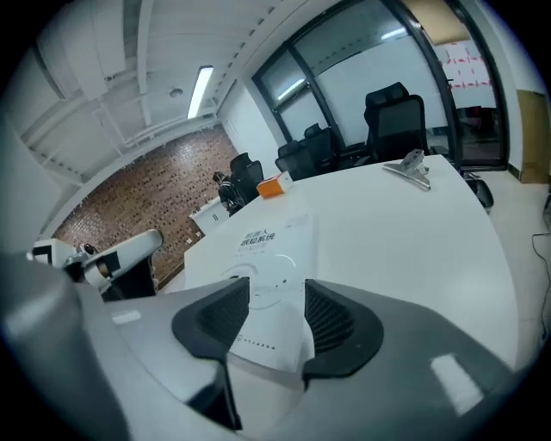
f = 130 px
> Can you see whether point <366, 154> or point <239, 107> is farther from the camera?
point <239, 107>
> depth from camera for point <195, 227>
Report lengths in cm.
246 cm
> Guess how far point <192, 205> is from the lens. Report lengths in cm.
242 cm
